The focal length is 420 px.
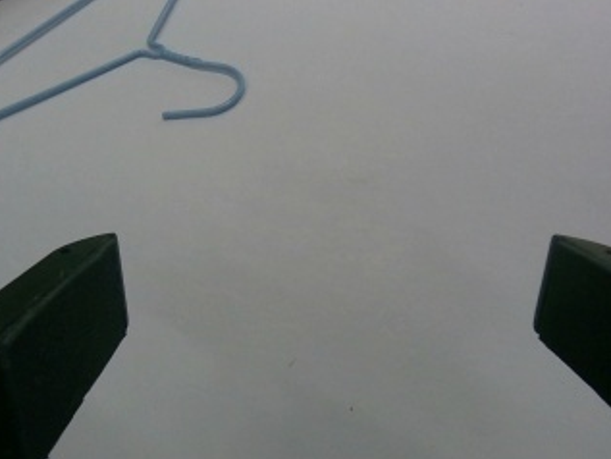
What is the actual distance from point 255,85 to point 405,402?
0.705 feet

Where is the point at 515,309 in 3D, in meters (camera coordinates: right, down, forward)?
(0.095, 0.036, 0.193)

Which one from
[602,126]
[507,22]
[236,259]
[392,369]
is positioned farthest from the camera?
[507,22]

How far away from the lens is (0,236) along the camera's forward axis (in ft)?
0.74

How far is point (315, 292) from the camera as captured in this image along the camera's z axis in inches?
7.90

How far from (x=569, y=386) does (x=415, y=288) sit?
2.82 inches

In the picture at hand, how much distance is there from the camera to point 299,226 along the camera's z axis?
0.22 metres

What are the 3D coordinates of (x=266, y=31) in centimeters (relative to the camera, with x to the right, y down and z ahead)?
(-3.0, -15.0, 31.7)

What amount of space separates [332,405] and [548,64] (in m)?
0.26

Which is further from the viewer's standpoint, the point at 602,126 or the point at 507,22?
the point at 507,22

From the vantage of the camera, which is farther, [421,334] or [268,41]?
[268,41]

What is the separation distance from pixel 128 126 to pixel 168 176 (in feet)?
0.19

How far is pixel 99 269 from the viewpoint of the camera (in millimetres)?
78

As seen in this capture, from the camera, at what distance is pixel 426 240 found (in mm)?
214

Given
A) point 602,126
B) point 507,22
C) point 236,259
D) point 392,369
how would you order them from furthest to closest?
point 507,22, point 602,126, point 236,259, point 392,369

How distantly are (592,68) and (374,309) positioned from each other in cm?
22.3

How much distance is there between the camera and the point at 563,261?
87 mm

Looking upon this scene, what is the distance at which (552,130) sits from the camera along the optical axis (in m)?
0.25

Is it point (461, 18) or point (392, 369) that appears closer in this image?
point (392, 369)

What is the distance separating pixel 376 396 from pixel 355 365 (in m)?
0.01

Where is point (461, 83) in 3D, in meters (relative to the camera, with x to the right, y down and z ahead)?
(0.101, -0.094, 0.274)

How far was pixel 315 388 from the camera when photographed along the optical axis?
177mm

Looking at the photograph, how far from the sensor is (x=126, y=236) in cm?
22.3
